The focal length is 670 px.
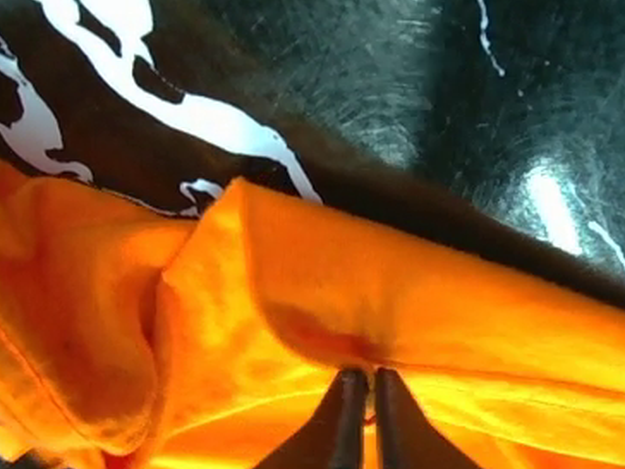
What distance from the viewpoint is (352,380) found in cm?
13.2

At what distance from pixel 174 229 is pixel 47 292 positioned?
1.12 inches

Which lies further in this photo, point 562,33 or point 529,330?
point 529,330

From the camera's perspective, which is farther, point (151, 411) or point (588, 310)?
point (151, 411)

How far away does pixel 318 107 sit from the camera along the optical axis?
0.361 feet

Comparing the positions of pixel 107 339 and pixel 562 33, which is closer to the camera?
pixel 562 33

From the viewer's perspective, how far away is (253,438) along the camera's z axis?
183 mm

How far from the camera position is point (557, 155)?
0.330ft

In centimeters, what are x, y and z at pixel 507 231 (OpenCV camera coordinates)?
(3.5, -0.1, 11.8)

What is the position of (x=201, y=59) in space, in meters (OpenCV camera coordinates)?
(-0.017, -0.027, 0.110)

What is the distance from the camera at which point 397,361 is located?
5.28 inches

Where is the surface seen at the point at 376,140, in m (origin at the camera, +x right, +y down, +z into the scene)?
(0.011, -0.015, 0.111)

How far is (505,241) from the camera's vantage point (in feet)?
0.394

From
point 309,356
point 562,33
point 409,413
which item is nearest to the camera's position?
point 562,33

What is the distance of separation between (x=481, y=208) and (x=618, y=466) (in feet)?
0.273

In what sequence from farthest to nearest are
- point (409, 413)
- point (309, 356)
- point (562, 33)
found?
point (309, 356) > point (409, 413) > point (562, 33)

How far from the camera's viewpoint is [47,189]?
148 mm

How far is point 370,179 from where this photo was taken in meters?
0.120

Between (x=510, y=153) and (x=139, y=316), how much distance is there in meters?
0.085

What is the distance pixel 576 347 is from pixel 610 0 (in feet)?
0.221

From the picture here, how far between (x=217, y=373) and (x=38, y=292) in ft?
0.129

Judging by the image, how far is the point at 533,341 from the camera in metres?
0.125

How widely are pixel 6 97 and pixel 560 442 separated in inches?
5.35
